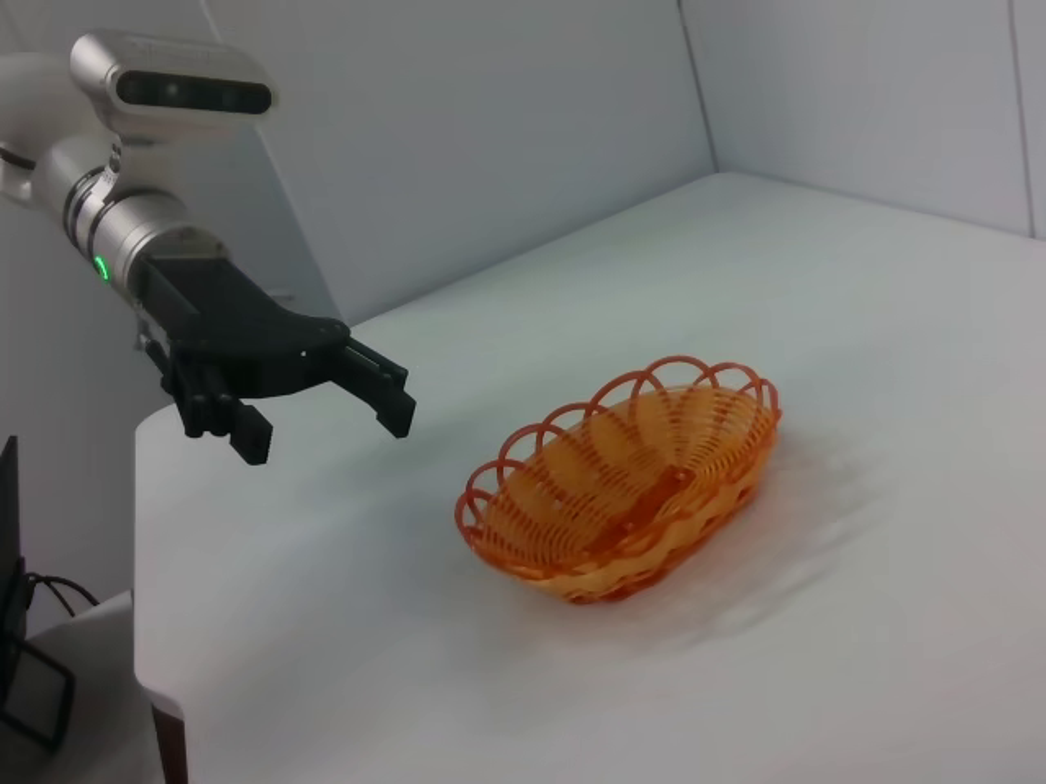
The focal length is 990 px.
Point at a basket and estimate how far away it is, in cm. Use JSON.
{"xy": [630, 492], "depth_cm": 51.4}
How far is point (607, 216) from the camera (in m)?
0.956
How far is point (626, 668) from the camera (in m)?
0.406
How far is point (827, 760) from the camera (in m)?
0.339
